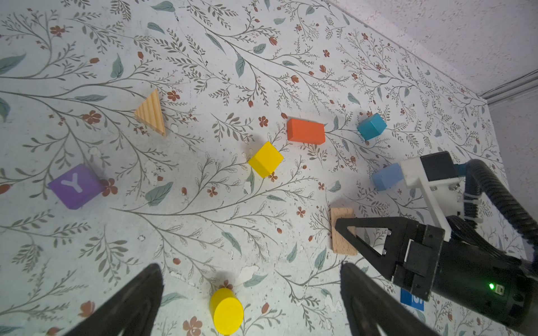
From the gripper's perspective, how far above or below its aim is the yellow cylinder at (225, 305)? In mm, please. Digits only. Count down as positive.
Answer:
110
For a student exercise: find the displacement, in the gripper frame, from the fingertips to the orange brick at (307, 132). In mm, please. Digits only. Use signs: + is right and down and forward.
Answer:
86, -1, 221
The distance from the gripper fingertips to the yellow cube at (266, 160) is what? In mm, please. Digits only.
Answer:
157
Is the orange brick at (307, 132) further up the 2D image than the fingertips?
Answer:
yes
